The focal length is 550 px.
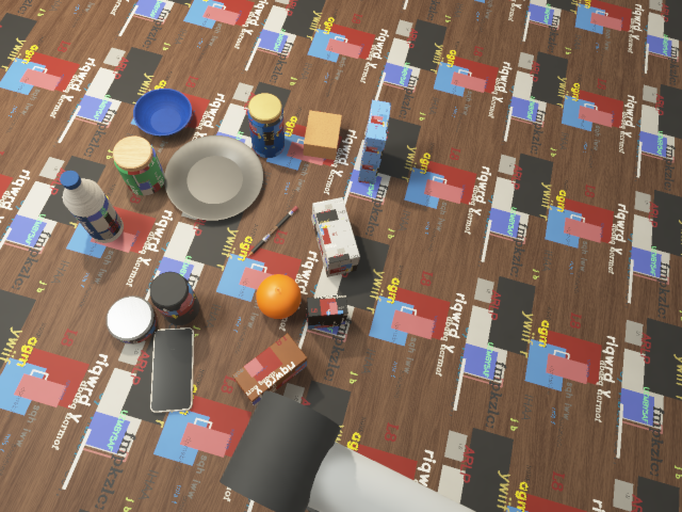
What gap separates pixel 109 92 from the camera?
123.0 centimetres

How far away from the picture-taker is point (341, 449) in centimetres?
47.4

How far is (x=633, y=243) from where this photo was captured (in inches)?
46.55

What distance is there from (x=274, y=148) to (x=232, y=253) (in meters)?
0.24

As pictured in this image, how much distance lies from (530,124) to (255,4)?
722 mm

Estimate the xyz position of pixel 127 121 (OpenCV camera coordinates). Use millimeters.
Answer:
(-465, -293, 1206)

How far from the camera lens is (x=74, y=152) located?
3.830 ft

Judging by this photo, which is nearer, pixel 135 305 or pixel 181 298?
pixel 181 298

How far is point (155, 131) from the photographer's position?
1.19m

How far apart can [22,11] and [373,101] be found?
884mm

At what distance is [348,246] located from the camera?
1.05 metres

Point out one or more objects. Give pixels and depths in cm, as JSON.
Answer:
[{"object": "jar", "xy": [266, 125], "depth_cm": 108.5}, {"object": "box", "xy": [322, 134], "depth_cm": 117.4}, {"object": "phone", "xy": [173, 370], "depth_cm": 100.5}, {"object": "bottle", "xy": [91, 207], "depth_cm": 97.2}]

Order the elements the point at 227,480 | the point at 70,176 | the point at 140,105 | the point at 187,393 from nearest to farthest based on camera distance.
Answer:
the point at 227,480 → the point at 70,176 → the point at 187,393 → the point at 140,105

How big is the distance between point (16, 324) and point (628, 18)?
1585 mm

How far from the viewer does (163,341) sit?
3.356 feet

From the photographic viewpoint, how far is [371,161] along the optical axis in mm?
1109

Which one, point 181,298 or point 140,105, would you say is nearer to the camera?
point 181,298

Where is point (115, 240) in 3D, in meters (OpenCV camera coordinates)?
(-0.447, -0.031, 1.100)
